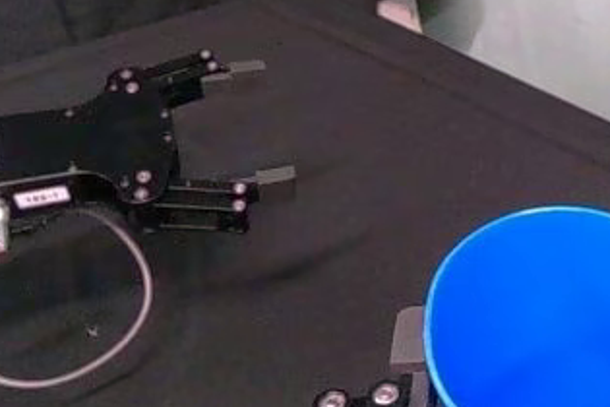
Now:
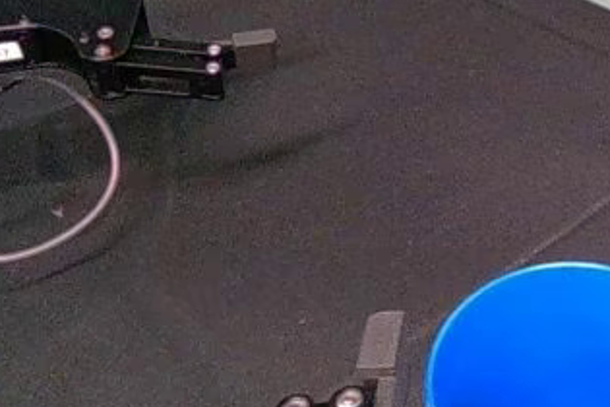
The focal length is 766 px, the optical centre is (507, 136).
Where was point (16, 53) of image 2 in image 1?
[64, 195]
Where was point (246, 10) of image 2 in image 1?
[264, 124]
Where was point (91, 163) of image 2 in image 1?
[125, 284]
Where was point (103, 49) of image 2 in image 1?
[142, 192]
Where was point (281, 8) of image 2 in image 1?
[296, 121]
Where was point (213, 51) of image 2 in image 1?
[240, 189]
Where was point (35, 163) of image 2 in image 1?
[71, 282]
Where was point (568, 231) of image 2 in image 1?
hidden
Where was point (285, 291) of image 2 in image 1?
out of view
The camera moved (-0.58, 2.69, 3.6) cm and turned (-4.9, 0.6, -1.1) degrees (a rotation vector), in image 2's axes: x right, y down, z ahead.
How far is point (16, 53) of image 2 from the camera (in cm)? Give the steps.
Match in image 1: (64, 195)
Lens distortion: small
Corrected for the turn = (64, 195) rotated by (4.9, -0.6, 1.1) degrees = (54, 121)
Disparity in y = 121 - 53 = 68 px
Pixels from centre = 121 - 136 = -15 px
Depth = (focal length * move down - pixels from centre * move ahead) / disparity = (766 * 2.69 - (-15) * 3.6) / 68 = (2060.54 - (-54)) / 68 = 2114.54 / 68 = 31.1 cm
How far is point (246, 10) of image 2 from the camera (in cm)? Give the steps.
Match in image 1: (264, 124)
Lens distortion: small
Corrected for the turn = (264, 124) rotated by (4.9, -0.6, 1.1) degrees = (255, 53)
Disparity in y = 53 - 10 = 43 px
Pixels from centre = 53 - 136 = -83 px
Depth = (focal length * move down - pixels from centre * move ahead) / disparity = (766 * 2.69 - (-83) * 3.6) / 43 = (2060.54 - (-298.8)) / 43 = 2359.34 / 43 = 54.9 cm
